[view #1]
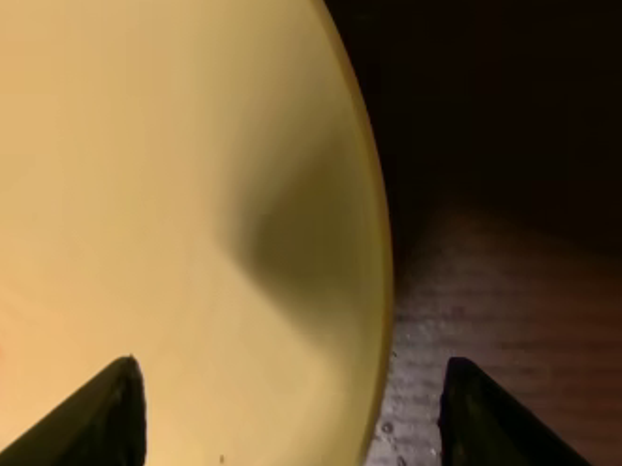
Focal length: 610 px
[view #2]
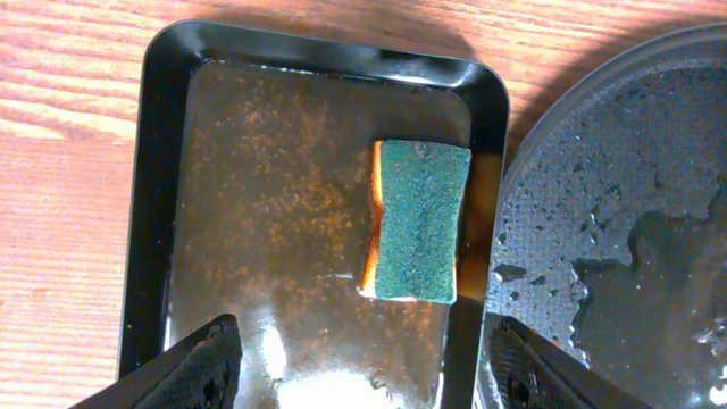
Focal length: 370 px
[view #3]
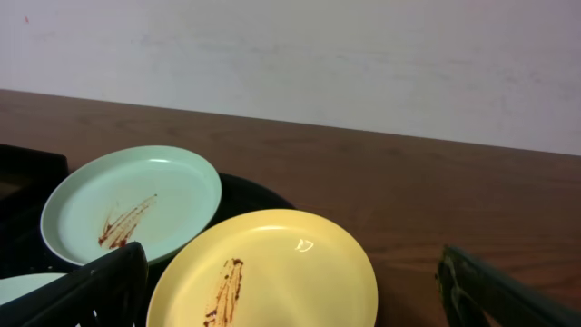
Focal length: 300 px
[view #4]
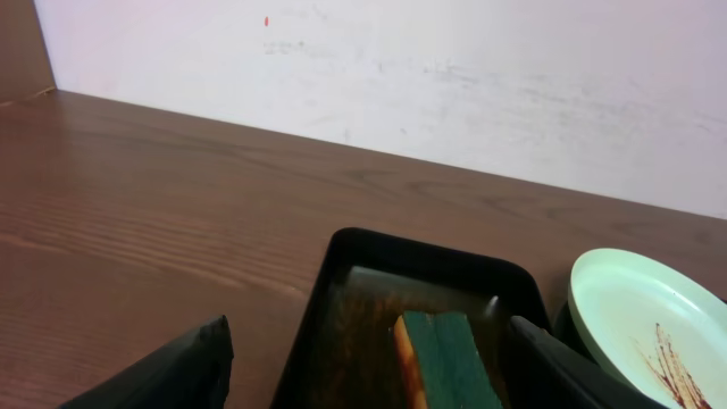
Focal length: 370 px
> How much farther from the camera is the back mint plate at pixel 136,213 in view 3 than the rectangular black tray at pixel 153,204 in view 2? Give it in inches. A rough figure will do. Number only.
5
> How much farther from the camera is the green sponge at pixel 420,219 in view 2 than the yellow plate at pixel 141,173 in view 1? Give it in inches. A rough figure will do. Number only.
3
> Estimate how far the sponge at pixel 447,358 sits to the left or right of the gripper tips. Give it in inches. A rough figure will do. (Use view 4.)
right by 2
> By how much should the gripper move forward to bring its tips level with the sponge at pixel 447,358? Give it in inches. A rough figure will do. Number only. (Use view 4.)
4
